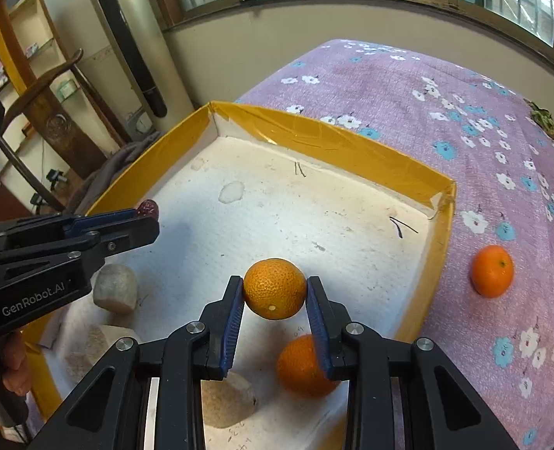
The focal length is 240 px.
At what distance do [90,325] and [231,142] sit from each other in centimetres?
22.0

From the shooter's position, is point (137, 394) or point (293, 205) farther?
point (293, 205)

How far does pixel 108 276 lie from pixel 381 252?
0.187 meters

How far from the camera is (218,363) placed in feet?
0.204

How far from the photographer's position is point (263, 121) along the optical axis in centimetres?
19.5

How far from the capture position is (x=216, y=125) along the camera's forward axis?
0.746ft

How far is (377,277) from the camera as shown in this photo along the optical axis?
0.140m

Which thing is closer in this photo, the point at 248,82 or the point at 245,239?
the point at 245,239

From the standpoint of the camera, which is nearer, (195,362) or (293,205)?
(195,362)

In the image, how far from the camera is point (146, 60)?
3.693 ft

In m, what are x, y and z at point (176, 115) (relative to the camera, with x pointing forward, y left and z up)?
(1.557, 0.759, 0.828)

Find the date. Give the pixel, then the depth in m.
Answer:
[148, 207], 0.146 m

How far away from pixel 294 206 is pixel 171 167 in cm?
12.6

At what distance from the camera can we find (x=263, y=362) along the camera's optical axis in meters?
0.123

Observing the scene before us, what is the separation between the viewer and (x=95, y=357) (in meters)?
0.100

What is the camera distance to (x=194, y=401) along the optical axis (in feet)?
0.152

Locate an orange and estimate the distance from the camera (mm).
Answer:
[274,289], 103 mm

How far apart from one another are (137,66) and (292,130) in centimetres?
162.2

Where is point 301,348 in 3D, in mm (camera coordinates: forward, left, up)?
(103, -12, -59)
